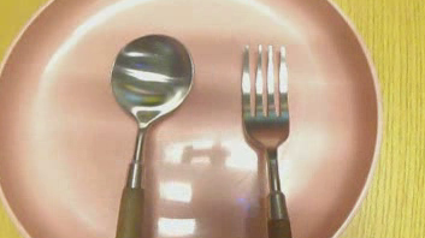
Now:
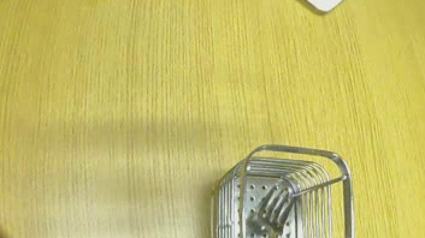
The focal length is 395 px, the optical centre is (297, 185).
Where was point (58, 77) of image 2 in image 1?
out of view
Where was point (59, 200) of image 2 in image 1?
[399, 24]
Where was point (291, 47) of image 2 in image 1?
out of view
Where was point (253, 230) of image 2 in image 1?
out of view
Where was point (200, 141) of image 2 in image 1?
out of view
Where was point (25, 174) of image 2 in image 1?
out of view
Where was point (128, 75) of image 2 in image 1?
out of view
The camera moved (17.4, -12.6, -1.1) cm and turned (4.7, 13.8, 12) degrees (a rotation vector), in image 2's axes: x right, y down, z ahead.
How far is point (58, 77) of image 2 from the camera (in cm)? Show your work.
Same point in image 1: out of view, so can't triangulate
Depth by eye ≈ 29.6 cm
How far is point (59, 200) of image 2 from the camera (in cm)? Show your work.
Same point in image 1: (399, 24)
Lens distortion: too large to triangulate
Depth by eye ≈ 27.5 cm
